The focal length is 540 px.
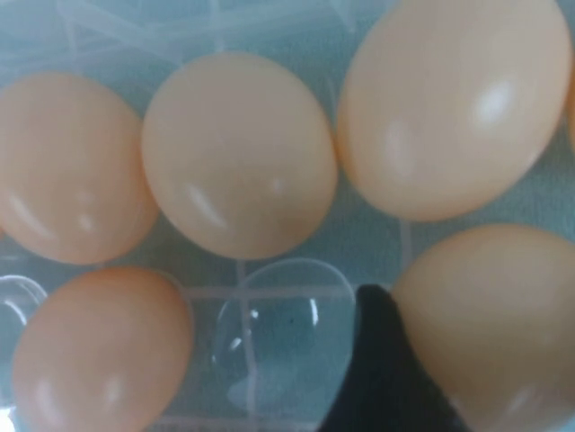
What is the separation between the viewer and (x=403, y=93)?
0.100m

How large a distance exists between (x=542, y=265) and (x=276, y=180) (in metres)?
0.055

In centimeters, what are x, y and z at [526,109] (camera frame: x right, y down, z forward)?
(4.4, -2.0, 9.7)

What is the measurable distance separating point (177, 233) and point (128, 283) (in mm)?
30

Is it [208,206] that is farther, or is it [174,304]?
[174,304]

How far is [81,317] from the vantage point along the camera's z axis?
131 mm

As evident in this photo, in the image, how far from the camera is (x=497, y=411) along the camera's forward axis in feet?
0.336

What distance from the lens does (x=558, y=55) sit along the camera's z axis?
0.098 metres

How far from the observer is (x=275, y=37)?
15.2 cm

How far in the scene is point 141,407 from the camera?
13.2 cm

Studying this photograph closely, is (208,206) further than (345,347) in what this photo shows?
No

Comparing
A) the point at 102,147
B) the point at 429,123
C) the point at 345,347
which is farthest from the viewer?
the point at 345,347

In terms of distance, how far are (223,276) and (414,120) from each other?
8.2cm

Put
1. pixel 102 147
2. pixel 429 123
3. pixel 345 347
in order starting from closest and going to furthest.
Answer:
1. pixel 429 123
2. pixel 102 147
3. pixel 345 347

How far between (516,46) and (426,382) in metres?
0.060

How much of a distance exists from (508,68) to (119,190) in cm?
8.4

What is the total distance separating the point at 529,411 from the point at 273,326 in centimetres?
7.4

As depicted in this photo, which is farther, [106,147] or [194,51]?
[194,51]

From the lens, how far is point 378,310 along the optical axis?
0.103 m

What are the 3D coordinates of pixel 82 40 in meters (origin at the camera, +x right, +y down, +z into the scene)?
(-0.063, -0.058, 0.174)

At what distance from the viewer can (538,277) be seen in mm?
106

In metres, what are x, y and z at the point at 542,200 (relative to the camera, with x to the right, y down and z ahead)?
(0.064, -0.005, 0.135)

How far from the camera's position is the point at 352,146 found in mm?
110
